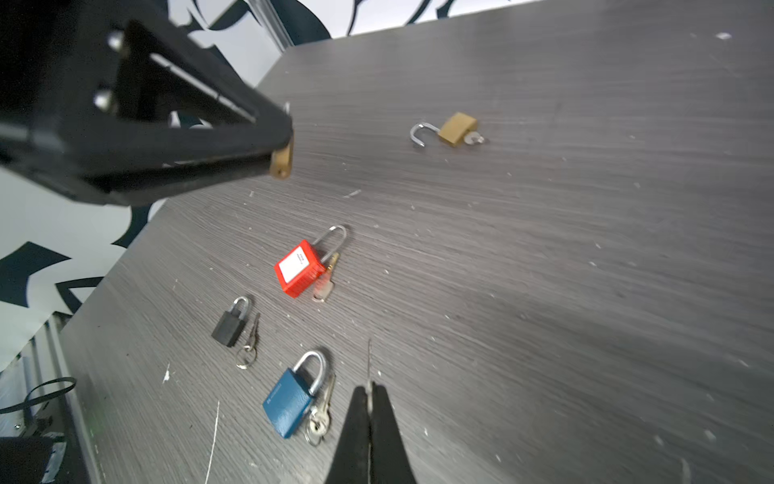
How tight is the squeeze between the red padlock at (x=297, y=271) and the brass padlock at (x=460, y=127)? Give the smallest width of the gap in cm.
12
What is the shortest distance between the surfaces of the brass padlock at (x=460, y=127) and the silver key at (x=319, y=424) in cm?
24
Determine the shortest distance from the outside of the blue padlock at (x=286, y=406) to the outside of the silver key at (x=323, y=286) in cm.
5
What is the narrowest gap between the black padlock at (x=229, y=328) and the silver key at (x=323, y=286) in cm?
8
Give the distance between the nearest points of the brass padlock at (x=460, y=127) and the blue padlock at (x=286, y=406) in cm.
23
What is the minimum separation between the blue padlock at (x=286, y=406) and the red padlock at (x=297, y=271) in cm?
7
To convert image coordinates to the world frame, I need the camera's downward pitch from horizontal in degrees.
53
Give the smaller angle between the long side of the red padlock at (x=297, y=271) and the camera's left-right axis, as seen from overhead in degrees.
35
